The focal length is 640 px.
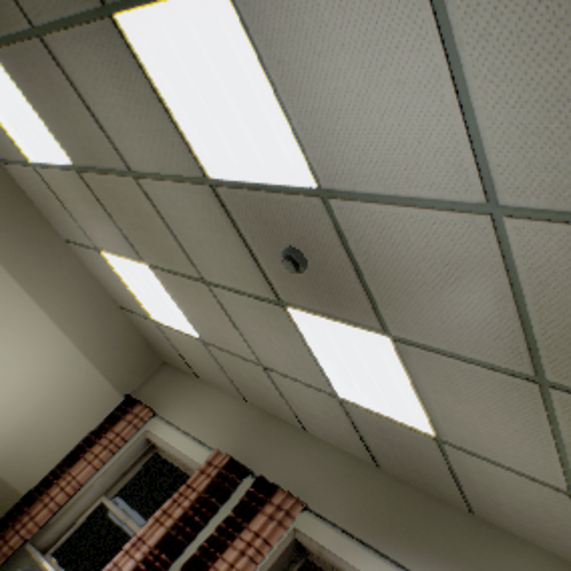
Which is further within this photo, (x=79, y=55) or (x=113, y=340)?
(x=113, y=340)

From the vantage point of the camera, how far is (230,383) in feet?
22.8

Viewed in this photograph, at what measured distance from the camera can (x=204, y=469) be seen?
6337mm

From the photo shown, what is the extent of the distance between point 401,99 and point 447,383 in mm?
1787

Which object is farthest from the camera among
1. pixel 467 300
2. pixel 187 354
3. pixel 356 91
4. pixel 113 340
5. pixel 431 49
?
pixel 113 340

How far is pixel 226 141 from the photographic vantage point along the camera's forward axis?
3.57 meters

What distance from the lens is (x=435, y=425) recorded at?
4130 mm

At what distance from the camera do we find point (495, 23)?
1993mm

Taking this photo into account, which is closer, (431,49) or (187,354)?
(431,49)

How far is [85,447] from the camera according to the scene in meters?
7.50

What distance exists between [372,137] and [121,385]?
6263mm

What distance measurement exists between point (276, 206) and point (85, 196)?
9.19 ft

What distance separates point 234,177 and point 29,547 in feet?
16.6

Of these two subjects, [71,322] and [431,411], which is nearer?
[431,411]

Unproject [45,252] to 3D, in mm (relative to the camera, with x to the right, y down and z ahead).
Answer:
(-2602, -310, 7401)

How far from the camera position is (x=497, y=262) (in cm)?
266

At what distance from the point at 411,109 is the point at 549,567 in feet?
11.2

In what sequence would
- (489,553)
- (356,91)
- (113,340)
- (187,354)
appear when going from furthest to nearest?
(113,340) → (187,354) → (489,553) → (356,91)

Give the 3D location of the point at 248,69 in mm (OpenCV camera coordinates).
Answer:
(-148, -929, 3014)

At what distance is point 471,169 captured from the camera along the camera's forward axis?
8.00 feet

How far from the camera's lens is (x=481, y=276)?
2.80m

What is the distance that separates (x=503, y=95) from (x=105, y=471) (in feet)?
21.0

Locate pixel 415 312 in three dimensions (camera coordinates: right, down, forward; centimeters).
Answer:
(70, 16, 338)
